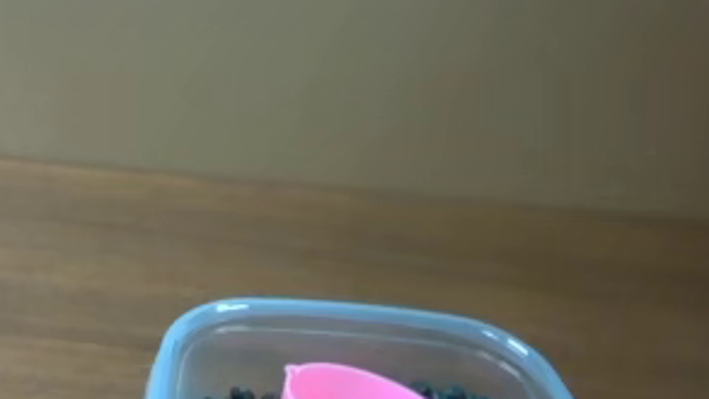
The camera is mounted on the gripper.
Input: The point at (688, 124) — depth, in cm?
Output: 66.9 cm
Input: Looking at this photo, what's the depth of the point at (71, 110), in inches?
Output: 23.2 in
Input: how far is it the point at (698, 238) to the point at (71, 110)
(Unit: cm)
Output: 50.4 cm
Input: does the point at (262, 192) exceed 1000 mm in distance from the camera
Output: nope
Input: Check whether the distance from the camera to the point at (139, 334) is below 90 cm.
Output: yep
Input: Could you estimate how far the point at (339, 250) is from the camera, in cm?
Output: 55.4 cm
